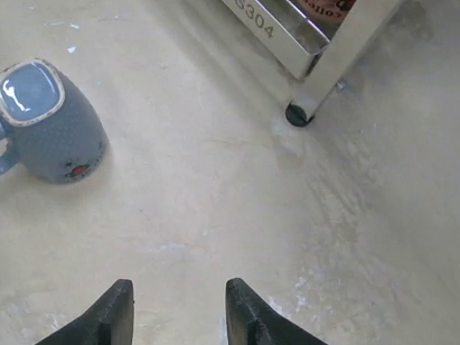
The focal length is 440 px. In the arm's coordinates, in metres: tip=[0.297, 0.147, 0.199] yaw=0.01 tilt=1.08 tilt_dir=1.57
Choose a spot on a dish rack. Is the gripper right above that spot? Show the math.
Dish rack: pixel (268, 12)
Going straight down, the gripper lands at: (177, 307)
Gap right in the image ≈ 0.062 m
Gap up in the image ≈ 0.194 m
Image right, in the arm's axes = (cos(yaw), sin(yaw)) = (cos(0.01), sin(0.01)) = (1.000, 0.010)
Image up, in the arm's axes = (-sin(yaw), cos(yaw)) = (-0.010, 1.000)
Move = gap right * image right + gap up * image up = 0.062 * (1.000, 0.010) + 0.194 * (-0.010, 1.000) = (0.060, 0.195) m
Target = tip + move = (0.297, 0.147) + (0.060, 0.195) = (0.357, 0.342) m
Length of the move = sqrt(0.060^2 + 0.195^2) = 0.204 m
Lined up (within 0.02 m)? 0.204 >= 0.02, so no
